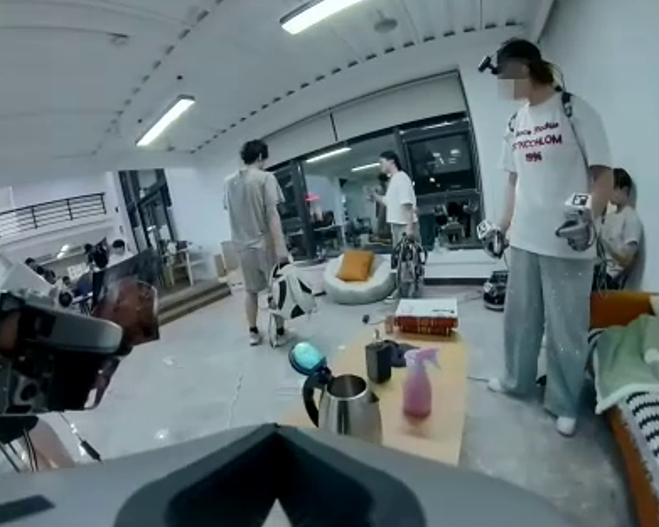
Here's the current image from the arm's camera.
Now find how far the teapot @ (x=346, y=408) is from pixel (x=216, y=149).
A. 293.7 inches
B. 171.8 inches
B
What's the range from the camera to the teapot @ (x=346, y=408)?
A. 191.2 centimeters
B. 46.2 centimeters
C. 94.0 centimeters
B
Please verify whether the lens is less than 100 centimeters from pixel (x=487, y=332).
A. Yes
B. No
B
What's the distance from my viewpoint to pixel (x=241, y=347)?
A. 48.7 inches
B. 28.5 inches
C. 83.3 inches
C
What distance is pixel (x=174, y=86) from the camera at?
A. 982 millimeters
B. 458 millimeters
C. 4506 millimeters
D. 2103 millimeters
D
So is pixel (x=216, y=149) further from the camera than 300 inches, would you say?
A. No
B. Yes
A
